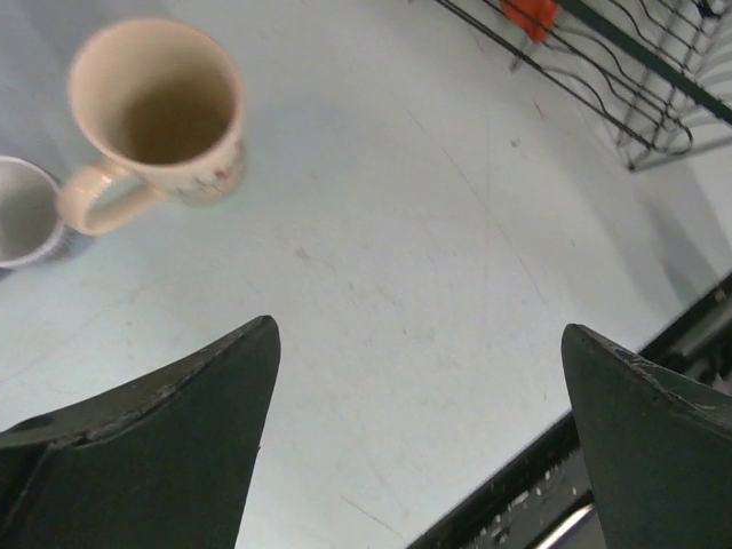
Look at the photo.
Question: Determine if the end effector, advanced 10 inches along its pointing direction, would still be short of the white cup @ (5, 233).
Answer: no

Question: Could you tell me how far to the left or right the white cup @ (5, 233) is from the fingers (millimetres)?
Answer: left 281 millimetres

